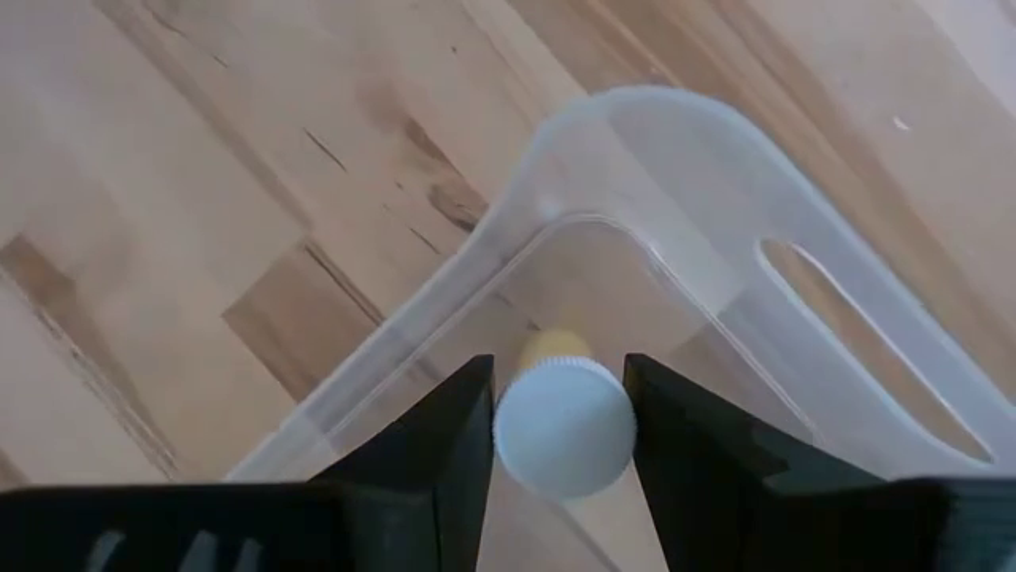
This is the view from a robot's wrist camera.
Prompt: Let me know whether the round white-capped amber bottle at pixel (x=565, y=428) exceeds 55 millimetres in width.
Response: no

